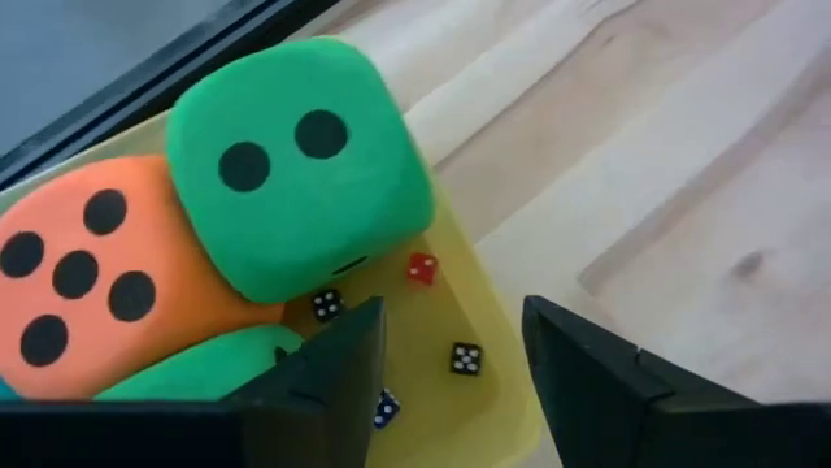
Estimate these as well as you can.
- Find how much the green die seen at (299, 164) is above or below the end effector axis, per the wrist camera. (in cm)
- Up by 3.1 cm.
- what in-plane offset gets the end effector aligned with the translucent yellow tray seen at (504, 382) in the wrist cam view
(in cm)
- Right by 3.0 cm, down by 7.7 cm.
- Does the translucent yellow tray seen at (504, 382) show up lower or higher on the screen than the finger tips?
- Lower.
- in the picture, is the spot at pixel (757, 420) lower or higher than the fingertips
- Lower.
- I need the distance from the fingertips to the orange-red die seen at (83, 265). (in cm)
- About 13.1 cm.
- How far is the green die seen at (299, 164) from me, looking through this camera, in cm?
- About 13.9 cm.
